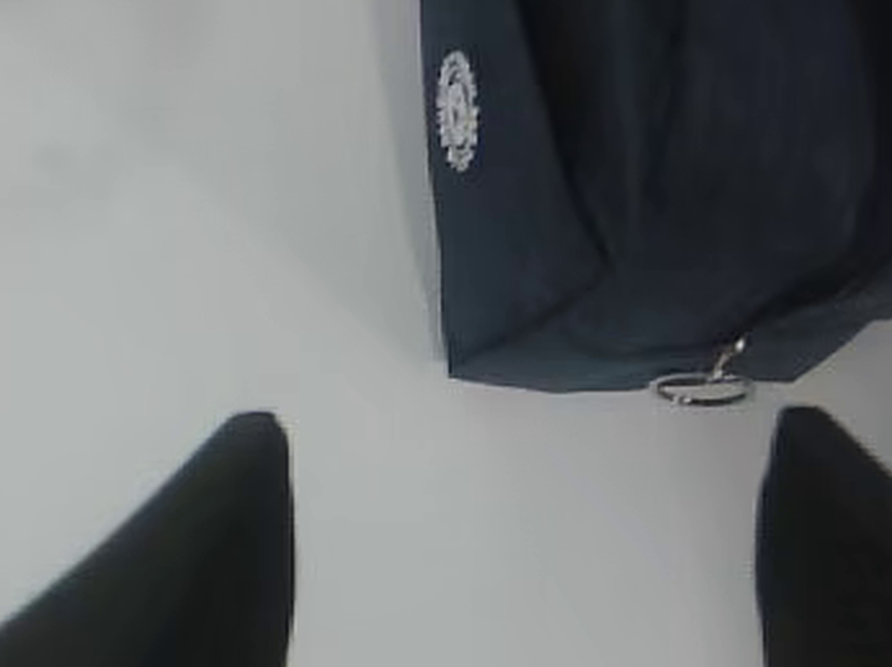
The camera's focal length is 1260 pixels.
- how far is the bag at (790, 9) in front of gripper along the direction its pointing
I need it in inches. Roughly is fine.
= 6
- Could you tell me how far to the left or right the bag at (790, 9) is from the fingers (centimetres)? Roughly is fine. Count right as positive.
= 6
